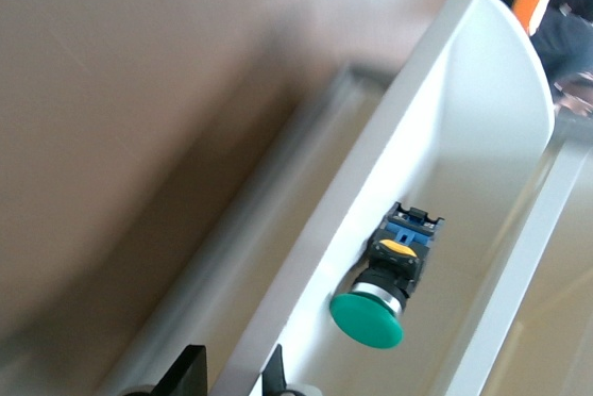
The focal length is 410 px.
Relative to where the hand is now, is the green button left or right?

Right.

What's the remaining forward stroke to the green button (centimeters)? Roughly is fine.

Approx. 4 cm.

